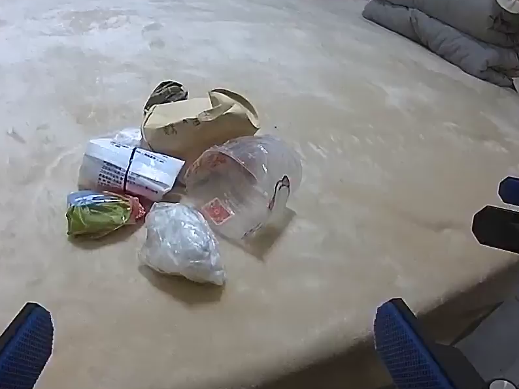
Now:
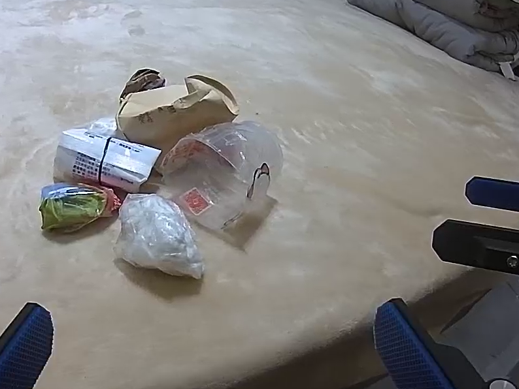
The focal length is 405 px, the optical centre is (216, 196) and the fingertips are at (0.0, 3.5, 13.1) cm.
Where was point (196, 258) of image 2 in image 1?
[219, 265]
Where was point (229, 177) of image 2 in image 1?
[250, 189]
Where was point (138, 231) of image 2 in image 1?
[164, 239]
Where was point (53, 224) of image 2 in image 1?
[79, 230]
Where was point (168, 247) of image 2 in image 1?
[193, 254]
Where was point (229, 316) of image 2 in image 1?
[248, 324]
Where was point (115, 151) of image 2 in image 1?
[140, 161]
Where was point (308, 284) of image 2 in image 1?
[323, 295]
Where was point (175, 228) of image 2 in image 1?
[201, 236]
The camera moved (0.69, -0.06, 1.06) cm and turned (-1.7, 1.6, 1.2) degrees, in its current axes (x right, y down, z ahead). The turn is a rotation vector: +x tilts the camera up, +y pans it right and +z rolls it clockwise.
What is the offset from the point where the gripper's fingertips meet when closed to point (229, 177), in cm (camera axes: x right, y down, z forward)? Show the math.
Match in image 1: (250, 189)
Lens distortion: small
Corrected for the turn = (250, 189) rotated by (1.7, -1.6, -1.2) degrees = (238, 176)
Parallax in x = 238 − 229 = 9 px, too small to triangulate
Estimated depth ≈ 28.4 cm
Right of the camera = (x − centre x) × depth / focal length = (229 − 216) × 28.4 / 405 = 0.9 cm
Down from the camera = (y − centre y) × depth / focal length = (177 − 196) × 28.4 / 405 = -1.3 cm
Offset = (right, down, depth) − fingertips = (0.9, -1.3, 28.4) − (0.0, 3.5, 13.1) = (0.9, -4.8, 15.3) cm
Would the fingertips close on that exact spot? no
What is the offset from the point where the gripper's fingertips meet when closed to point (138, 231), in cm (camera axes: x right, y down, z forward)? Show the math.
Match in image 1: (164, 239)
Lens distortion: small
Corrected for the turn = (164, 239) rotated by (1.7, -1.6, -1.2) degrees = (153, 228)
Parallax in x = 153 − 138 = 15 px
Pixels from centre = 153 − 216 = -63 px
Depth = (focal length × move right − pixels from centre × move ahead) / parallax = (405 × 0.69 − (-63) × 1.06) / 15 = (279.45 − (-66.78)) / 15 = 346.23 / 15 = 23.1 cm
Right of the camera = (x − centre x) × depth / focal length = (138 − 216) × 23.1 / 405 = -4.4 cm
Down from the camera = (y − centre y) × depth / focal length = (231 − 196) × 23.1 / 405 = 2.0 cm
Offset = (right, down, depth) − fingertips = (-4.4, 2.0, 23.1) − (0.0, 3.5, 13.1) = (-4.4, -1.5, 10.0) cm
Would the fingertips close on that exact spot? no
